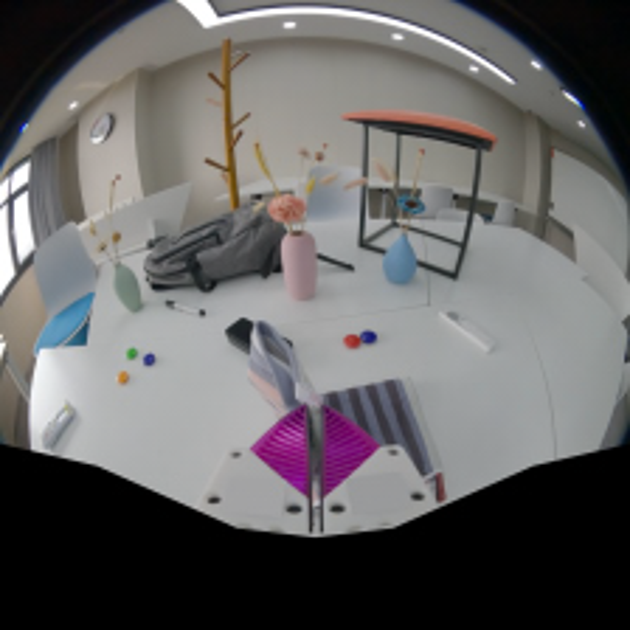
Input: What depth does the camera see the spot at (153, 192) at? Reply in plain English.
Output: I'd estimate 1.971 meters.
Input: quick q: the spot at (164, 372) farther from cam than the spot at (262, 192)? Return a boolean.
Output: false
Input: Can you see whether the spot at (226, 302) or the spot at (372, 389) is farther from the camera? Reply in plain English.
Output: The spot at (226, 302), it's more distant.
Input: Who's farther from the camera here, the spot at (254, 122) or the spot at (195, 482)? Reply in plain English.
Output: The spot at (254, 122) is more distant.
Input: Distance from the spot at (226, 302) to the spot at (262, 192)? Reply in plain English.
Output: I'd say 1.678 meters.
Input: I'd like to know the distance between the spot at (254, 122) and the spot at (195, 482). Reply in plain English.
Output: I'd say 2.731 meters.
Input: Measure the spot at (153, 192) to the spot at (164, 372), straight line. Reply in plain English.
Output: approx 2.578 meters
